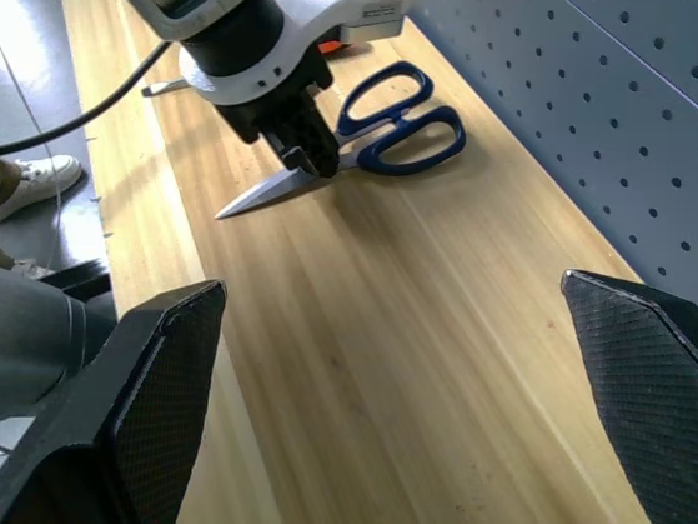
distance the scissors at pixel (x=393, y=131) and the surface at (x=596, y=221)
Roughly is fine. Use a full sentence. The real-world distance between the scissors at pixel (x=393, y=131) and the surface at (x=596, y=221) is approximately 148 millimetres.
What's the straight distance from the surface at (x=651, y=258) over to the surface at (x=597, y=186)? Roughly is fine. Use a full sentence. Taking depth into account, the surface at (x=651, y=258) and the surface at (x=597, y=186) are 55 millimetres apart.
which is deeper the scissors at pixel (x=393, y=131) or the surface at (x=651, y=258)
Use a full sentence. Comparing the surface at (x=651, y=258) and the scissors at pixel (x=393, y=131), the more distant object is the scissors at pixel (x=393, y=131).
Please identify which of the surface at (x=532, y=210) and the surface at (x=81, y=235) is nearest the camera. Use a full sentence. Between the surface at (x=532, y=210) and the surface at (x=81, y=235), the one closer to the camera is the surface at (x=532, y=210).
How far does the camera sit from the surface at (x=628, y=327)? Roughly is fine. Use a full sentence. Seen from the camera, the surface at (x=628, y=327) lies at a depth of 80 millimetres.
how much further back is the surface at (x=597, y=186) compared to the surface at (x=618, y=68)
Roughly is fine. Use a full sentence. Compared with the surface at (x=618, y=68), the surface at (x=597, y=186) is farther from the lens by 50 millimetres.
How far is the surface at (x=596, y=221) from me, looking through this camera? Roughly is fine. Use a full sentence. From the viewpoint of this photo, the surface at (x=596, y=221) is 323 millimetres away.
